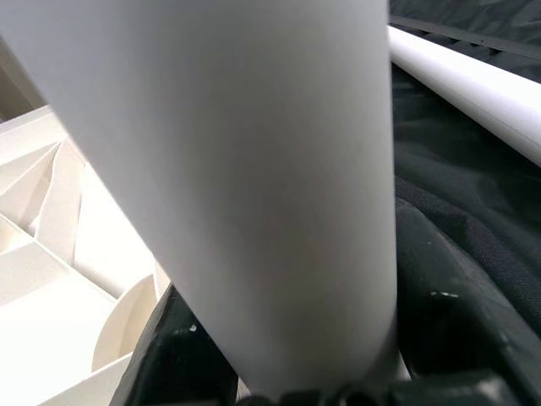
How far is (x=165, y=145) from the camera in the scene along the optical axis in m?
0.048

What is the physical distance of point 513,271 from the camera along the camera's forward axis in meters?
0.141

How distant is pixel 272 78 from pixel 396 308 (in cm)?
4.5

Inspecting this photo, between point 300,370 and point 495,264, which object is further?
point 495,264

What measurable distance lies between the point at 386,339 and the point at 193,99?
5.2 cm

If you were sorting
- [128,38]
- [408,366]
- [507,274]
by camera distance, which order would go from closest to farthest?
[128,38] < [408,366] < [507,274]

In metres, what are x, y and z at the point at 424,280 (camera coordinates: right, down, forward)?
(0.026, 0.014, 0.058)

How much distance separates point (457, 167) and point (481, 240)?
64 mm

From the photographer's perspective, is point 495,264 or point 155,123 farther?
point 495,264

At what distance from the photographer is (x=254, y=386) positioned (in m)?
0.064

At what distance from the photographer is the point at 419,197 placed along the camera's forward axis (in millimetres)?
192

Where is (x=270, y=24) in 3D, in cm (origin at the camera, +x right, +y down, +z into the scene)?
(0.0, -2.1, 4.1)

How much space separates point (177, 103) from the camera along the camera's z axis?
0.146 feet

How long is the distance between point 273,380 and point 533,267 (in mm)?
136

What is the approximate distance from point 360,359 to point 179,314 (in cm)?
3.3

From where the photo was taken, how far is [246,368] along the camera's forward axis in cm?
6.2

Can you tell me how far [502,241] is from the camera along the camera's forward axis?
15.8cm

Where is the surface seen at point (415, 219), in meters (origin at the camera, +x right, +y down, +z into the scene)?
(0.030, 0.004, 0.070)

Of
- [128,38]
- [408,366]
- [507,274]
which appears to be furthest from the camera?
[507,274]

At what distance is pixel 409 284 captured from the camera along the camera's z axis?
0.193 feet

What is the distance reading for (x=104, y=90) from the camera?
0.146 feet
